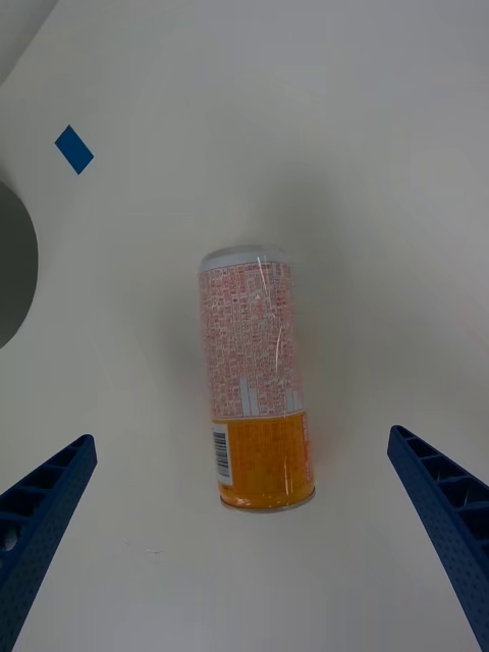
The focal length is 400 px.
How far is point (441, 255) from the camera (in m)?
0.214
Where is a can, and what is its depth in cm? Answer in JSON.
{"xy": [255, 377], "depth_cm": 19.7}
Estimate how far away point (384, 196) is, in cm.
22.5
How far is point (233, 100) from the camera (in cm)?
25.8
